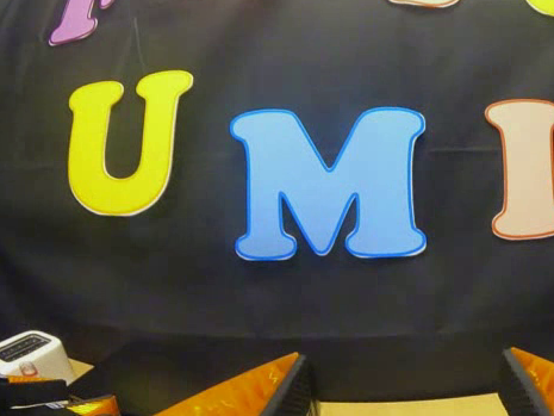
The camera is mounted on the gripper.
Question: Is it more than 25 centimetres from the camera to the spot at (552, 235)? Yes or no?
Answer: yes

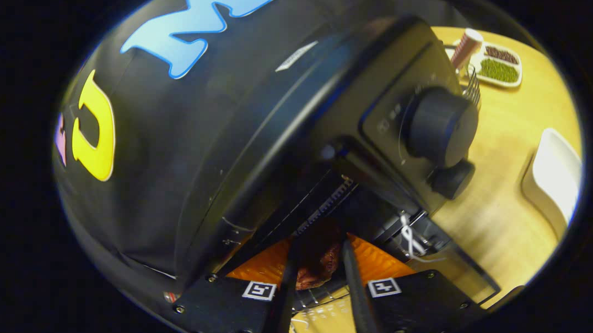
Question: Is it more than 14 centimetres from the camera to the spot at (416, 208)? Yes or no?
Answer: no

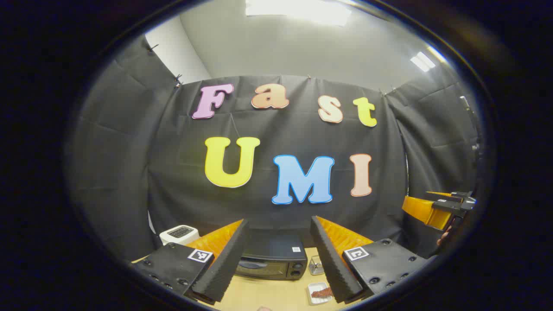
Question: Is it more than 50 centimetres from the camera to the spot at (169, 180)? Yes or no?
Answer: yes

